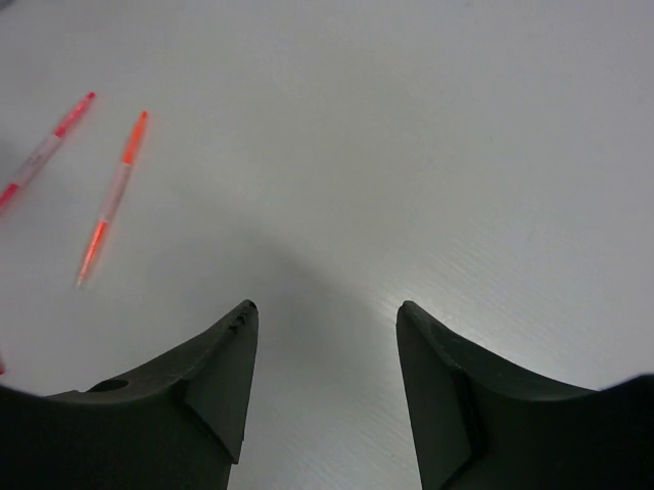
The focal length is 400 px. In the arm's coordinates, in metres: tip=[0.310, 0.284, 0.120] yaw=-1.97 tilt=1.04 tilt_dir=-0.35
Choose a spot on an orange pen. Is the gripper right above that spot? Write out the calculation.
Orange pen: at (119, 183)
Going straight down, the gripper lands at: (344, 319)
Offset right in the image ~ -0.169 m
Offset up in the image ~ 0.105 m
Image right, in the arm's axes = (cos(yaw), sin(yaw)) = (cos(-1.97), sin(-1.97)) = (-0.389, -0.921)
Image up, in the arm's axes = (-sin(yaw), cos(yaw)) = (0.921, -0.389)
Move = offset right * image right + offset up * image up = -0.169 * (-0.389, -0.921) + 0.105 * (0.921, -0.389) = (0.162, 0.115) m
Goal = tip + move = (0.310, 0.284) + (0.162, 0.115) = (0.472, 0.399) m
Distance to move = sqrt(0.162**2 + 0.115**2) = 0.199 m
Lined up (within 0.02 m)? 0.199 >= 0.02, so no
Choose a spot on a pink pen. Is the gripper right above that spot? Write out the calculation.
Pink pen: at (39, 157)
Going straight down, the gripper lands at: (344, 319)
Offset right in the image ~ -0.239 m
Offset up in the image ~ 0.129 m
Image right, in the arm's axes = (cos(yaw), sin(yaw)) = (cos(-1.97), sin(-1.97)) = (-0.389, -0.921)
Image up, in the arm's axes = (-sin(yaw), cos(yaw)) = (0.921, -0.389)
Move = offset right * image right + offset up * image up = -0.239 * (-0.389, -0.921) + 0.129 * (0.921, -0.389) = (0.212, 0.170) m
Goal = tip + move = (0.310, 0.284) + (0.212, 0.170) = (0.522, 0.454) m
Distance to move = sqrt(0.212**2 + 0.170**2) = 0.272 m
Lined up (within 0.02 m)? 0.272 >= 0.02, so no
